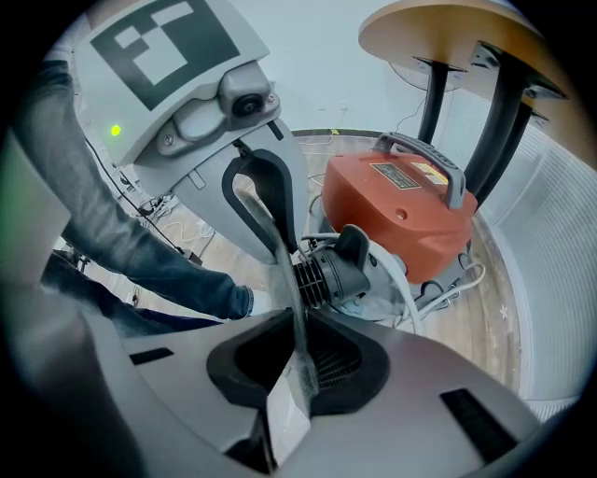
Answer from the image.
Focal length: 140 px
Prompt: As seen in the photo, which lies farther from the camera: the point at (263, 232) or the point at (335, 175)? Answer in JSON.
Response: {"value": "point at (335, 175)"}

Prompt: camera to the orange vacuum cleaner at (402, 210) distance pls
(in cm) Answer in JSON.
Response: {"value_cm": 10.9}

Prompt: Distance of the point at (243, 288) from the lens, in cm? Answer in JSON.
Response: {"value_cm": 46.9}

